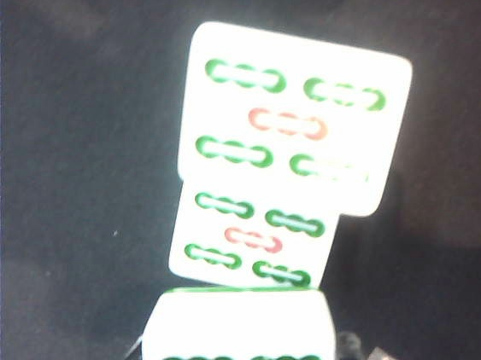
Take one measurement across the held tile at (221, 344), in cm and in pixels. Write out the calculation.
True size ~ 4.5 cm
Endpoints: (142, 344), (335, 344)
Apparent size = 335 - 142 = 193 px
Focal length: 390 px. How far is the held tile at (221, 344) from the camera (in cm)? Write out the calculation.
Depth = focal length * true size / apparent size = 390 * 4.5 / 193 = 9.1 cm
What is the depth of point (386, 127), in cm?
8.2
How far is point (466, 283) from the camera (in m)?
0.131
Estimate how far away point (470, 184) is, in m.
0.124
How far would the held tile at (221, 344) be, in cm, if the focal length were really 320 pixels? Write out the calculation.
Depth = focal length * true size / apparent size = 320 * 4.5 / 193 = 7.5 cm
